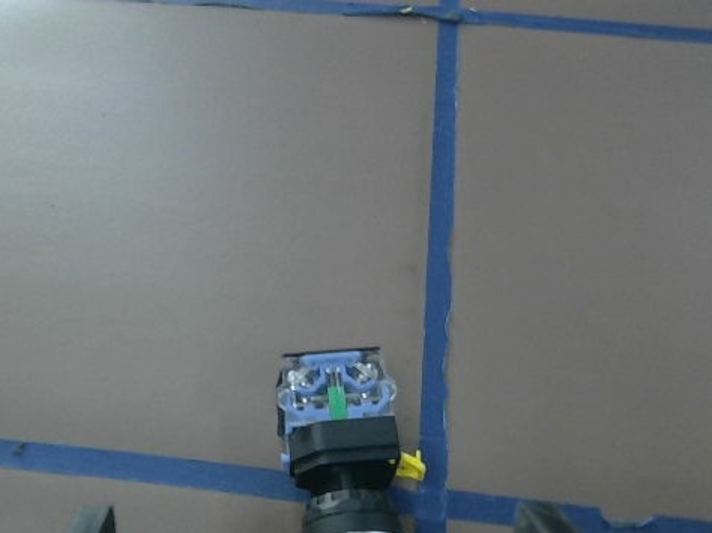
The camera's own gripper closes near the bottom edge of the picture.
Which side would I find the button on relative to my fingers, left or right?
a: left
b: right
b
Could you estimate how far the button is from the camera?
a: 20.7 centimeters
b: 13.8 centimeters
a
